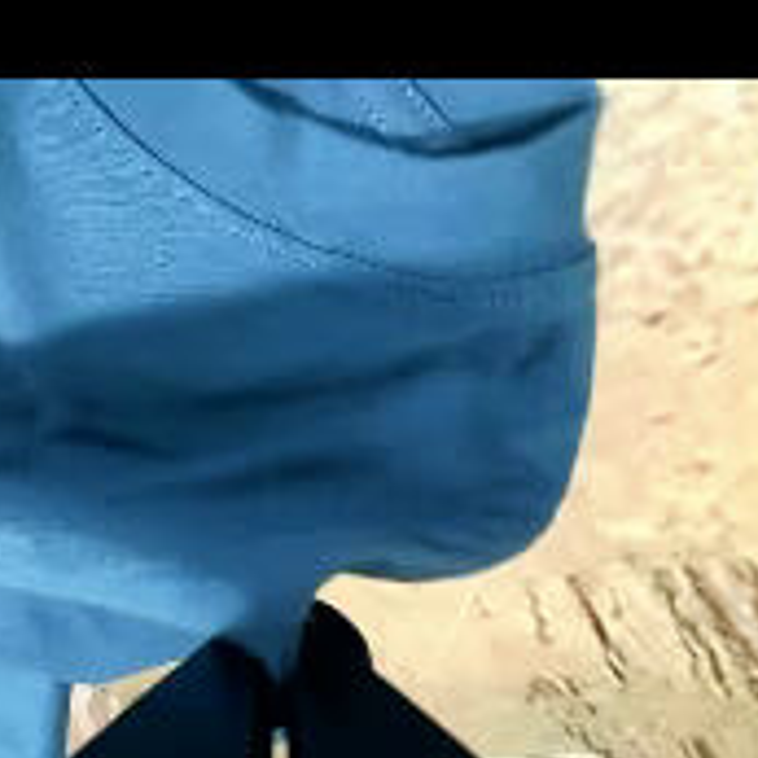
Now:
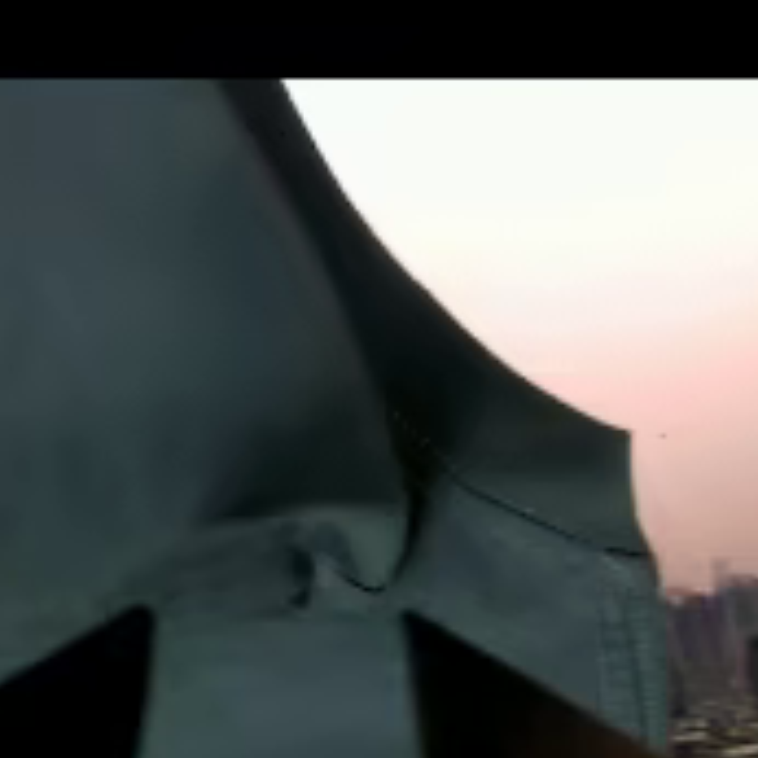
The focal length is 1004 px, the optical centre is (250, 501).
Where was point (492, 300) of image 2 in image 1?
out of view
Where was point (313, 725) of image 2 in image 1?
out of view
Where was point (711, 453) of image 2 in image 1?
out of view
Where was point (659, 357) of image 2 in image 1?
out of view
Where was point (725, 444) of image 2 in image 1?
out of view
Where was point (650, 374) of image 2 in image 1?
out of view
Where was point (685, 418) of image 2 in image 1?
out of view
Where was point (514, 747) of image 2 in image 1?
on the gripper
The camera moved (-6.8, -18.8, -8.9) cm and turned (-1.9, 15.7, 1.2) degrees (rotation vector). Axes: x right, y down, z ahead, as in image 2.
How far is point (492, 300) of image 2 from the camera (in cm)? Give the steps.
Same point in image 1: out of view, so can't triangulate
Depth by eye ≈ 19.9 cm
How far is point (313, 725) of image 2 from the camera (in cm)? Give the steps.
Same point in image 1: out of view, so can't triangulate
Depth by eye ≈ 27.2 cm
